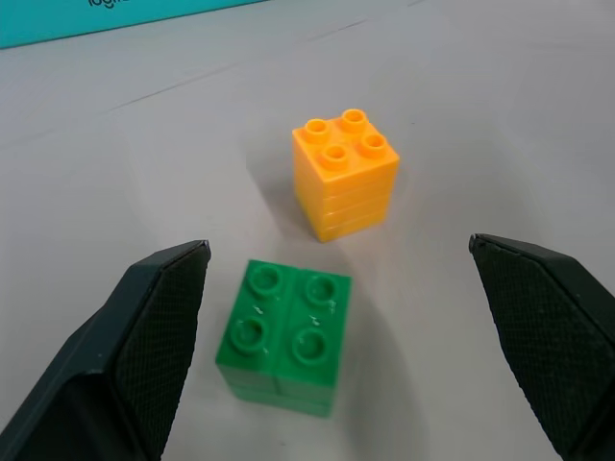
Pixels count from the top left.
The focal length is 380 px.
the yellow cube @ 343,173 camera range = 13 centimeters
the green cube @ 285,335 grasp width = 3 centimeters
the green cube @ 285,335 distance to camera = 10 centimeters
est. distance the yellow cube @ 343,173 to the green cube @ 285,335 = 6 centimeters
